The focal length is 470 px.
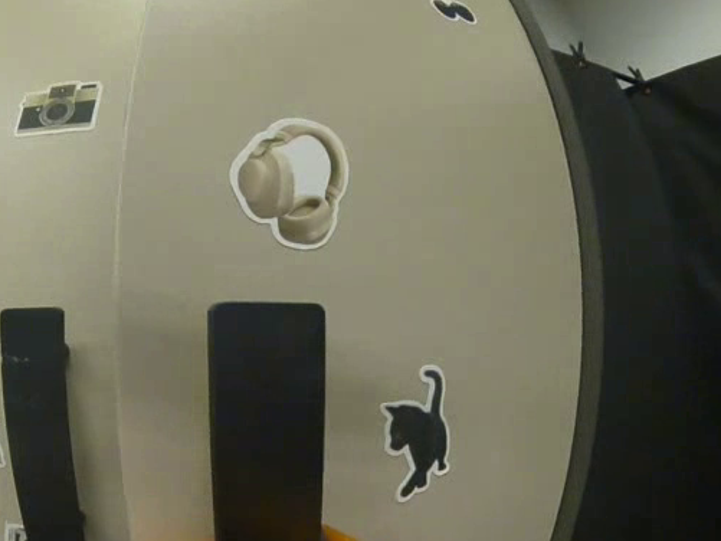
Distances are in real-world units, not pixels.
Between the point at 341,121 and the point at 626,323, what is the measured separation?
0.465 meters

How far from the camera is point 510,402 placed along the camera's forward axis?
0.518 feet

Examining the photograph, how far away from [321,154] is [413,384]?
0.088 metres

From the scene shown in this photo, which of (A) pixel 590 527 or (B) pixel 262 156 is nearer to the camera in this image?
(B) pixel 262 156

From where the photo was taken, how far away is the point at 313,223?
5.42 inches

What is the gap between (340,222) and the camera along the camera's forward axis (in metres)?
0.141

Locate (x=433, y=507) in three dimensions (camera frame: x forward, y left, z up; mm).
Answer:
(141, -30, -92)

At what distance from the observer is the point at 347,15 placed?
0.164 meters

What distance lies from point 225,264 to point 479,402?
101 mm

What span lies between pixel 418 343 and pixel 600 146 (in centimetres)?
51.3

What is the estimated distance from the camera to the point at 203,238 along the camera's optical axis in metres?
0.124

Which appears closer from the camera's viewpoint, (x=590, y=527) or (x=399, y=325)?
(x=399, y=325)

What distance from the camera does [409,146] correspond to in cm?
15.8

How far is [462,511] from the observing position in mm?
145

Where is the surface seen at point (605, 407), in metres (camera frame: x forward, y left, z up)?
(0.451, -0.287, -0.156)

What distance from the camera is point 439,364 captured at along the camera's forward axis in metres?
0.149

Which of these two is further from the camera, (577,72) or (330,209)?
(577,72)
